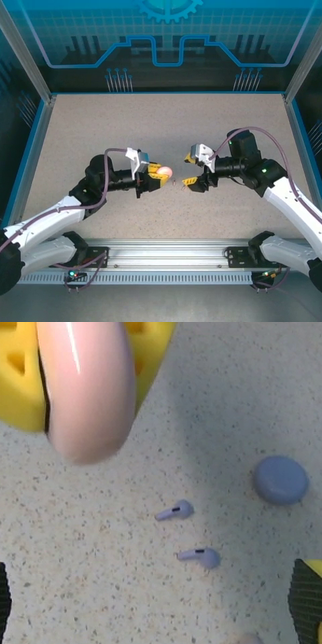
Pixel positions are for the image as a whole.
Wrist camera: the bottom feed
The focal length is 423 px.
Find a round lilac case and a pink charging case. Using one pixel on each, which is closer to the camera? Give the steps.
Round lilac case: at (280, 479), depth ~ 38.9 cm
Pink charging case: at (85, 373), depth ~ 10.0 cm
Comparison: 10.0 < 38.9
Answer: pink charging case
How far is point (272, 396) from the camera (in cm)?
48.1
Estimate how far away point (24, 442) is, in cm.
42.6
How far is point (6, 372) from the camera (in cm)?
10.7
